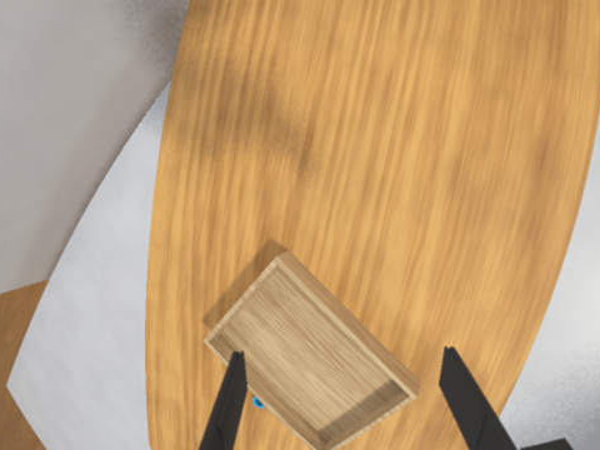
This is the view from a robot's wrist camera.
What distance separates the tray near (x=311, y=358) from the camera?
32.9 centimeters

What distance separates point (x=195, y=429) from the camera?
40.8 centimeters

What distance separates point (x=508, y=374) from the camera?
26.8 centimeters

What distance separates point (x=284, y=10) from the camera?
29.7 centimeters

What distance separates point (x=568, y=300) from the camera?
24.4 centimeters

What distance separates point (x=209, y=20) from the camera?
32.5 centimeters

